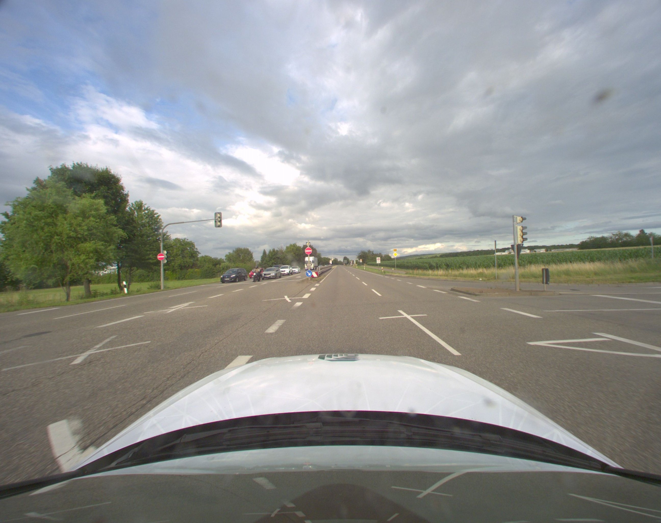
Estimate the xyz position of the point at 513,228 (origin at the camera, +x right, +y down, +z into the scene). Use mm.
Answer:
(8749, -1503, 12157)

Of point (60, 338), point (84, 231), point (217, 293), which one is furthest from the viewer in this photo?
point (84, 231)

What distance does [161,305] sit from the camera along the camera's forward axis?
37.6 ft

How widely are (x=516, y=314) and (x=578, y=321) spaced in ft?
4.27

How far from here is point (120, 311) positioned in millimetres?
10244

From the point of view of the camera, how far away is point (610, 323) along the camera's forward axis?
6136mm

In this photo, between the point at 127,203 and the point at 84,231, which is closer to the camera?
the point at 84,231

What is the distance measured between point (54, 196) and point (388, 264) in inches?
2661

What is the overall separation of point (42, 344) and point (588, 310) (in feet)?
48.0

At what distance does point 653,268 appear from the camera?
19173 mm

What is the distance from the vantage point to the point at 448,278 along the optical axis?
2170cm

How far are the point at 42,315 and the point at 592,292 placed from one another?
24857 millimetres

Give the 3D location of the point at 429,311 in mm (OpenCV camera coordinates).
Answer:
(3056, 1626, 7974)

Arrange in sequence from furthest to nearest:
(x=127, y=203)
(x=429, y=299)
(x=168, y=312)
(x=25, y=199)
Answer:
1. (x=127, y=203)
2. (x=25, y=199)
3. (x=429, y=299)
4. (x=168, y=312)

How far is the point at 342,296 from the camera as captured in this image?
459 inches

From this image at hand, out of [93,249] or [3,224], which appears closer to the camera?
[93,249]

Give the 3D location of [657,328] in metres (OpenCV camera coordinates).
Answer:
(7.30, 1.53, 5.61)

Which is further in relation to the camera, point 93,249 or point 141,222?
point 141,222

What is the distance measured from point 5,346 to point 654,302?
1922 cm

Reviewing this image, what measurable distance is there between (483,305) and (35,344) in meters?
12.5

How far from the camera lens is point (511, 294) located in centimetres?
1145

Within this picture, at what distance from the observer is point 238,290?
666 inches

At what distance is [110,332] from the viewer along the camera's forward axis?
6.39m
